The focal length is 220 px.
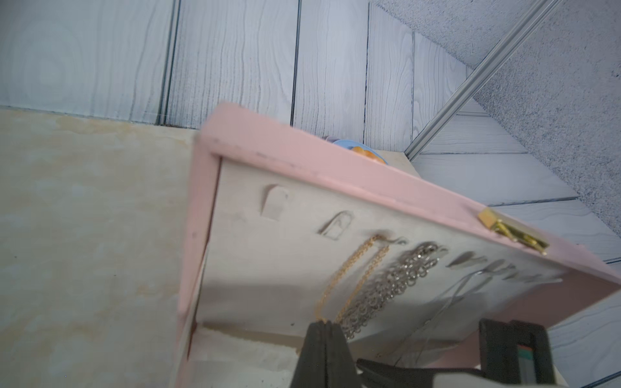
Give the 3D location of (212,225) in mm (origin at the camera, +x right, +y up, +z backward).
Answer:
(-38, -7, -78)

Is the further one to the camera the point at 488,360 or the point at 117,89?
the point at 117,89

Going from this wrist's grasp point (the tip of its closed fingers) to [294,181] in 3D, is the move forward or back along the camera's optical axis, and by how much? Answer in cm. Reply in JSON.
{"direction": "back", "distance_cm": 2.3}

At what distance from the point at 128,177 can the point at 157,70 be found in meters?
0.136

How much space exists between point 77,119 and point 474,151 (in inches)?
31.05

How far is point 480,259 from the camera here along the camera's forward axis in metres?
0.114

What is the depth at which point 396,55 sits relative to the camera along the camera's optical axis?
427 mm

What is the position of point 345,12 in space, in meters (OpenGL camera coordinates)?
(0.044, 0.279, -0.337)

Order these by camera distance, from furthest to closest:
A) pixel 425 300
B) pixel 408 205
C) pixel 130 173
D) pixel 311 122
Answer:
pixel 311 122
pixel 130 173
pixel 425 300
pixel 408 205

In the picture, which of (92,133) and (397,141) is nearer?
(92,133)

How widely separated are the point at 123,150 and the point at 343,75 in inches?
14.26

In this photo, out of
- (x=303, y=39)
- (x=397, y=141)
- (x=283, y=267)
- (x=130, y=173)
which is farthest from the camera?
(x=397, y=141)

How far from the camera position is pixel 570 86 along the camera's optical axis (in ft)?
1.461

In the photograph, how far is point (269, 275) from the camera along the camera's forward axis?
10.4 centimetres

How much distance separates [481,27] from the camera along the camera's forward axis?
0.455 m

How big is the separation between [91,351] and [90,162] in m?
0.196

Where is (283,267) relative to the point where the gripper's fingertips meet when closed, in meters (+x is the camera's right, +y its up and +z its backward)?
(-0.016, 0.023, -0.006)

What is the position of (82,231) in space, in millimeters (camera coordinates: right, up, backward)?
(-236, -25, -217)

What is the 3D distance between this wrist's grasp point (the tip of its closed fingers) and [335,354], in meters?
0.025

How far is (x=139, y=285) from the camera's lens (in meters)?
0.215

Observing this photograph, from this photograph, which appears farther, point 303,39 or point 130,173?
point 303,39

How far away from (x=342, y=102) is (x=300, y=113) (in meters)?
0.093

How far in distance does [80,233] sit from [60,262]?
28mm

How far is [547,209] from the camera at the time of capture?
0.484 m

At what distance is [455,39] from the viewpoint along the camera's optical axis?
0.457 metres

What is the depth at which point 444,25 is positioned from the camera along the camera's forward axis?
1.395 ft

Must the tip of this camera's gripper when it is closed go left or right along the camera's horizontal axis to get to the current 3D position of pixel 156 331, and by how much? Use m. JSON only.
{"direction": "left", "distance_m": 0.151}
